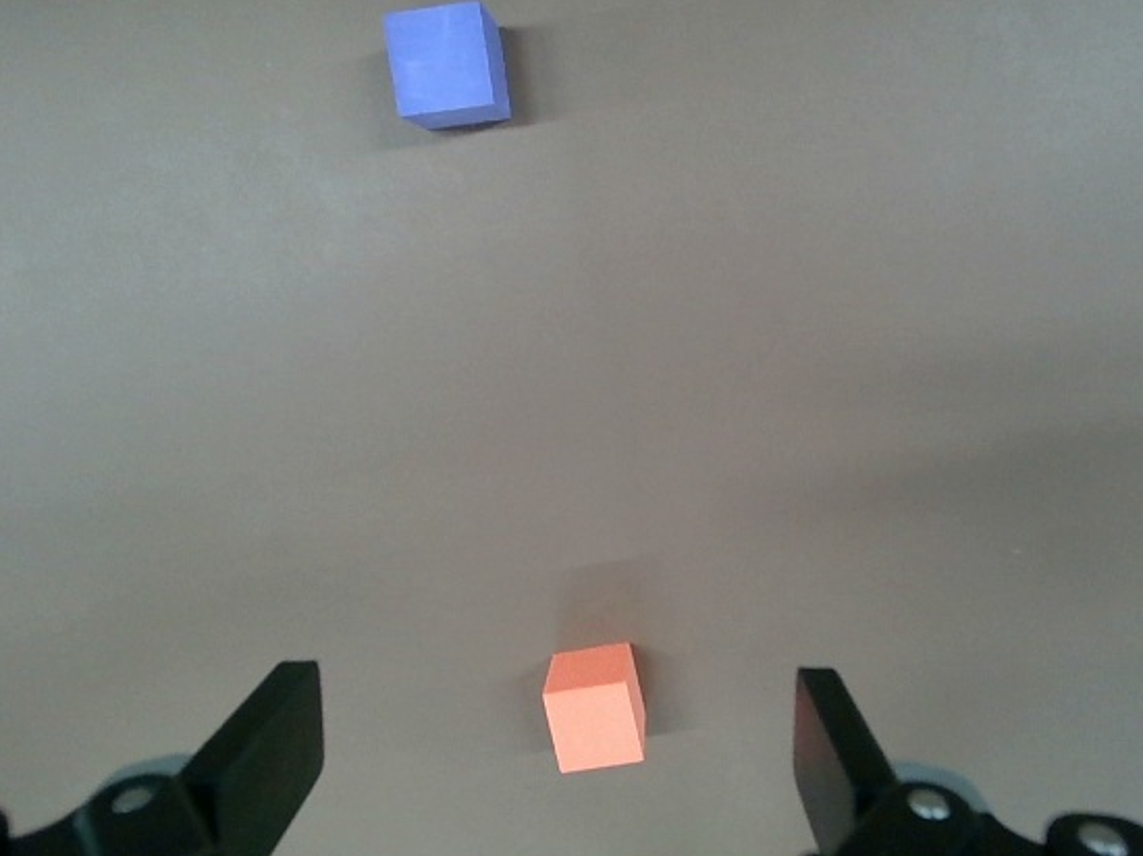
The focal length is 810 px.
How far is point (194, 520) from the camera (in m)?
0.60
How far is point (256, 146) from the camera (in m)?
0.55
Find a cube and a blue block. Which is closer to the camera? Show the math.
Cube: pixel (593, 688), depth ≈ 56.0 cm
Blue block: pixel (443, 48), depth ≈ 47.9 cm
Compare the depths: 47.9 < 56.0
Answer: blue block
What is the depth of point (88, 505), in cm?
60.6
